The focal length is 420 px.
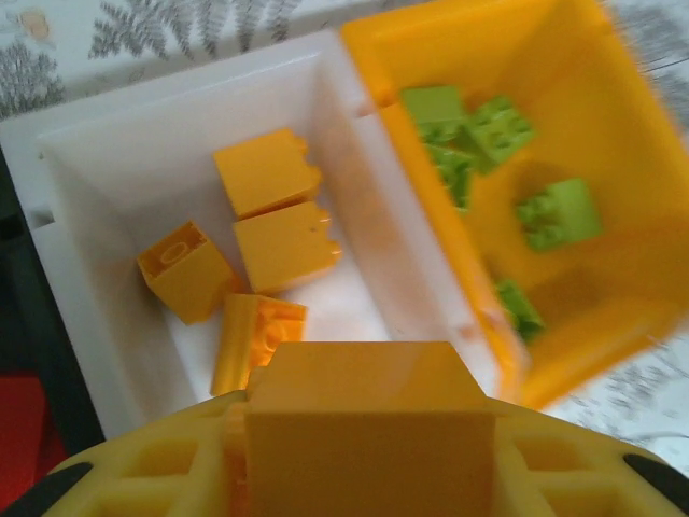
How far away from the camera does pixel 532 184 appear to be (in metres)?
0.245

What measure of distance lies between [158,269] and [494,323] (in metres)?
0.144

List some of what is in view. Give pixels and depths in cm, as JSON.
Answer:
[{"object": "white bin", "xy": [163, 120], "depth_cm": 15.0}, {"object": "yellow brick", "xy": [366, 409], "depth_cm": 6.1}]

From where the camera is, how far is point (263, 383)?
0.069 meters

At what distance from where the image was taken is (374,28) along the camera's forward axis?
0.160m

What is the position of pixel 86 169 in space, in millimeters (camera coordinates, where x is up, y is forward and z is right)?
(33, 155, -98)

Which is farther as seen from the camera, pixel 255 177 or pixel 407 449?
pixel 255 177

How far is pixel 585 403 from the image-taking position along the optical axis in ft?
0.751

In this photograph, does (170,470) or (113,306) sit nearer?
(170,470)

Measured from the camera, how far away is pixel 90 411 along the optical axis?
0.399 ft

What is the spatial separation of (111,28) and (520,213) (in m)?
0.247

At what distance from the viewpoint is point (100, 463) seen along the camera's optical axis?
0.064 metres

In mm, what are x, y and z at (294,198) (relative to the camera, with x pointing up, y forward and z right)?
(28, 192, -25)

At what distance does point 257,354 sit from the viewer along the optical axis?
6.95 inches

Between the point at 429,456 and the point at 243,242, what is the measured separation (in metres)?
0.137

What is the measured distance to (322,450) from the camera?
62 mm

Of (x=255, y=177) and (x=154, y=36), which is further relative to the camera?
(x=154, y=36)

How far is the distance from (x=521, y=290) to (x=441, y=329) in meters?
0.104
